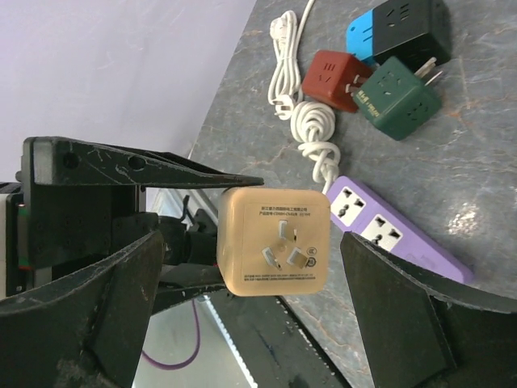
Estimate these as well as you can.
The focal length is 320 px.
As a diptych made by cutting this image in two, which panel omits the green cube adapter seen at x=401, y=96, left or right?
Answer: left
After a horizontal flip of this frame, like a selfie preview, where would the green cube adapter seen at x=401, y=96 appear: right or left?
Answer: left
If a photographer sorted just the tan cube plug seen at x=275, y=241 and the green cube adapter seen at x=401, y=96 into near and far layers, would the green cube adapter seen at x=401, y=96 go in the background or the foreground?
Answer: the background
